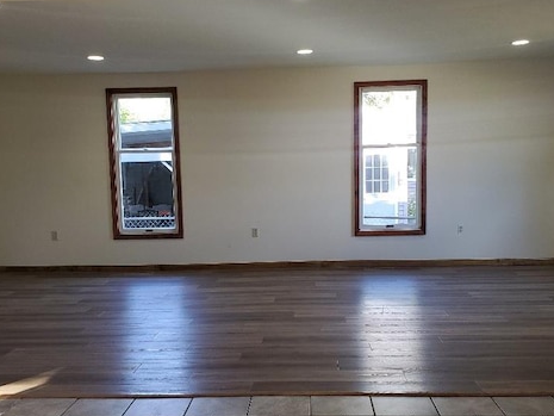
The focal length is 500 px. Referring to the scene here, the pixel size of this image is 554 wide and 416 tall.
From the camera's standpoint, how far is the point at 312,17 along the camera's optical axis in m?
4.11

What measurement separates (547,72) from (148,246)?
5.36 metres

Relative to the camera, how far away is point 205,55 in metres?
5.40

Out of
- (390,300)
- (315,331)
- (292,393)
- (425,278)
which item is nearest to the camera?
(292,393)

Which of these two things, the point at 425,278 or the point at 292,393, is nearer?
the point at 292,393

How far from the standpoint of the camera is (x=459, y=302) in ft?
14.9

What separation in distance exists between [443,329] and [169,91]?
4359 mm

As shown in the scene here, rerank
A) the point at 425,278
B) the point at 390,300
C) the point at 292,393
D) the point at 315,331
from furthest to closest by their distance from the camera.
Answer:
the point at 425,278 > the point at 390,300 > the point at 315,331 > the point at 292,393

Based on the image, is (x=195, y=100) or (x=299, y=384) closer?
(x=299, y=384)

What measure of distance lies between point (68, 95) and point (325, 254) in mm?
3765

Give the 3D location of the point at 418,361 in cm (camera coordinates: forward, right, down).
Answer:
(312, 90, 97)

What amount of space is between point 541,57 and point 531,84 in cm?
31

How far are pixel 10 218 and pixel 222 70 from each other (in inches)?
129

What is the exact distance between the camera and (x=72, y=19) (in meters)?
4.01

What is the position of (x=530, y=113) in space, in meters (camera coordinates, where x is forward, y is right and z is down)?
(6.08, 3.08, -1.14)

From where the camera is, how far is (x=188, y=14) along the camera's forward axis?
3964 millimetres

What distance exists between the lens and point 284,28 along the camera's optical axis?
440cm

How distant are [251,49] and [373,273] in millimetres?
2854

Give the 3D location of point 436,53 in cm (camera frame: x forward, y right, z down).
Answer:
(553, 175, -169)

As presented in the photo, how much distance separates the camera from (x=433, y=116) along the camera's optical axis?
6.18 meters

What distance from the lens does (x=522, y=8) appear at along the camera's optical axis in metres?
3.99

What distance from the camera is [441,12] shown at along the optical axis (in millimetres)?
4031

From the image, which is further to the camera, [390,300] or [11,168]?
[11,168]
